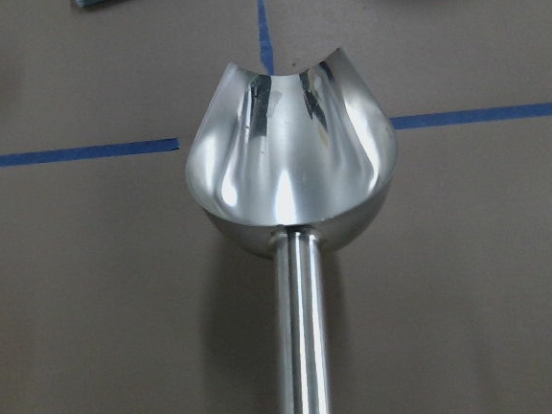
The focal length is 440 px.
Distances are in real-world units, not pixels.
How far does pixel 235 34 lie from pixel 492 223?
243mm

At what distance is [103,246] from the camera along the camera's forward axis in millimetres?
324

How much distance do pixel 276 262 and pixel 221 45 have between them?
0.805 feet

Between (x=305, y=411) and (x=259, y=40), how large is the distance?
298mm

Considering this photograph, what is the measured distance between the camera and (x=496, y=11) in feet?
1.153

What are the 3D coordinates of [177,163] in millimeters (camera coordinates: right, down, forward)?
(-75, -33, 336)

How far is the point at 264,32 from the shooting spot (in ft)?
1.174

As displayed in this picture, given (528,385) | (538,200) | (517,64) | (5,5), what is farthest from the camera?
(5,5)

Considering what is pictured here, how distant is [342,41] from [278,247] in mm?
239

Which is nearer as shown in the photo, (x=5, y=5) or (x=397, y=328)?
(x=397, y=328)

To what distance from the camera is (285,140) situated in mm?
210

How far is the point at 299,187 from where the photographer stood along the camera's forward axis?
0.633 ft

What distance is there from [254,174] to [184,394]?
0.180 m

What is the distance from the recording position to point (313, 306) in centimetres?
15.0

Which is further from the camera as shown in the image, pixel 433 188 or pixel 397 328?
pixel 433 188

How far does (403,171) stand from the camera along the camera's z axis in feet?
1.069

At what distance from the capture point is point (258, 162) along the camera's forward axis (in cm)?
20.3

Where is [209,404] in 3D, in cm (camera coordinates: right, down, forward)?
(-4.5, 13.3, 29.6)

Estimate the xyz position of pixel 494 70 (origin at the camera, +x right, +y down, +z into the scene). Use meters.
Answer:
(0.165, -0.104, 0.340)

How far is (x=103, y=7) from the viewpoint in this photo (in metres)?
0.371

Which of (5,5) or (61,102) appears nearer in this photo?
(61,102)

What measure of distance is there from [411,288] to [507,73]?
0.181 metres

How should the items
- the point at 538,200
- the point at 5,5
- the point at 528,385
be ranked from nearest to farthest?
the point at 528,385 < the point at 538,200 < the point at 5,5
